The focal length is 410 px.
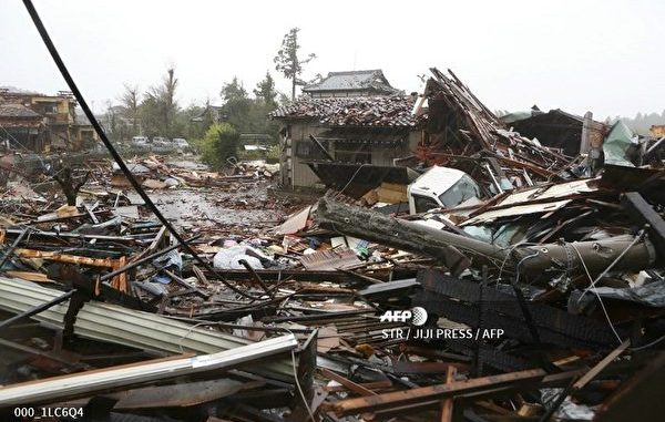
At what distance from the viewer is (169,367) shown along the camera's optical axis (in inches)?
108

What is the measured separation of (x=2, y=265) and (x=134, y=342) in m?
3.54

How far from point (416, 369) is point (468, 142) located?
11.0m

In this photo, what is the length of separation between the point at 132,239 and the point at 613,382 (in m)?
7.72

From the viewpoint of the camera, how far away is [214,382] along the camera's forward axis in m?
2.91

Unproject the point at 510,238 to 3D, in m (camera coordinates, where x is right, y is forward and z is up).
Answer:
(2.48, 5.75, -0.39)

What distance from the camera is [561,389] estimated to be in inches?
124

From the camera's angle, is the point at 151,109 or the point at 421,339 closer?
the point at 421,339

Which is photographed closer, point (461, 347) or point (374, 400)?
point (374, 400)

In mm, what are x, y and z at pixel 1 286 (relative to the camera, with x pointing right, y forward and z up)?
(-3019, 3762, -688)

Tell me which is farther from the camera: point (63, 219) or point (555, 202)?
point (63, 219)

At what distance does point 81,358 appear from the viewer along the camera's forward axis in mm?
3293

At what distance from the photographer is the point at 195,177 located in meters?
25.2

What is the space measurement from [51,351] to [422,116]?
1483 cm

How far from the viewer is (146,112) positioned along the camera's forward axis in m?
44.5

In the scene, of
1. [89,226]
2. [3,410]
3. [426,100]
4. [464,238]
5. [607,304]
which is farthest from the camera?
[426,100]

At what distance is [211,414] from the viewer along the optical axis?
2.83m

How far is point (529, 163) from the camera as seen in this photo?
38.7ft

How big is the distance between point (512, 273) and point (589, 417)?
1267 mm

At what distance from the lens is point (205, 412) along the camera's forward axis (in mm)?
2830

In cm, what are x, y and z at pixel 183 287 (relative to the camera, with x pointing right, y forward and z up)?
(-248, 687, -127)

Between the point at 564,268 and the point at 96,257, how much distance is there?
7.02 meters

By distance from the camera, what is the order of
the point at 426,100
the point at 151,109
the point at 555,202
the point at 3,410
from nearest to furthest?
1. the point at 3,410
2. the point at 555,202
3. the point at 426,100
4. the point at 151,109
